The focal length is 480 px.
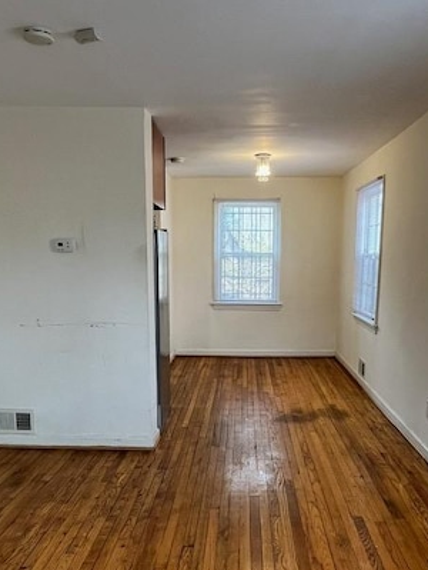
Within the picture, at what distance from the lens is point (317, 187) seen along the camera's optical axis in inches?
261

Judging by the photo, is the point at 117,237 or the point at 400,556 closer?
the point at 400,556

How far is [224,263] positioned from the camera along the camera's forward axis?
22.3 feet

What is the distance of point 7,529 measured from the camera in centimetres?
257

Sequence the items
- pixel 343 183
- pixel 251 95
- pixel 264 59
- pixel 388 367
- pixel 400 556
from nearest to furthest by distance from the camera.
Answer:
pixel 400 556 → pixel 264 59 → pixel 251 95 → pixel 388 367 → pixel 343 183

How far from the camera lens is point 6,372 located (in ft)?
12.2

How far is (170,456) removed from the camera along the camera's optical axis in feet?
11.6

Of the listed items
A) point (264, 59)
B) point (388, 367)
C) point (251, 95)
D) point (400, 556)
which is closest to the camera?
point (400, 556)

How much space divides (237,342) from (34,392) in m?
3.57

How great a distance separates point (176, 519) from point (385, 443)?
1.92 meters

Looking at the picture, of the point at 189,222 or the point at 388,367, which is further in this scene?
the point at 189,222

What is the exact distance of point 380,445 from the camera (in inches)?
143

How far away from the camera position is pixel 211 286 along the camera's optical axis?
6.84 m

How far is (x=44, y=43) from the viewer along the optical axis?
2.50m

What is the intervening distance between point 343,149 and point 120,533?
400 cm

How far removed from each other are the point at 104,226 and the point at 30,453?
5.96ft

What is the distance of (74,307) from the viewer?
12.0ft

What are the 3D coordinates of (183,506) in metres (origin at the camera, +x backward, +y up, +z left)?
(-2.77, -1.35, 0.18)

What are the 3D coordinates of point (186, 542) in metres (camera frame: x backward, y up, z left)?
(-2.40, -1.36, 0.14)

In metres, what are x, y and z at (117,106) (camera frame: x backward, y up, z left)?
(-3.55, 1.21, 0.66)

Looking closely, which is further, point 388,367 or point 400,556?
point 388,367

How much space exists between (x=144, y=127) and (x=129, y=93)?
327 millimetres

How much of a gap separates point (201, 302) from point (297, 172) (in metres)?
2.18
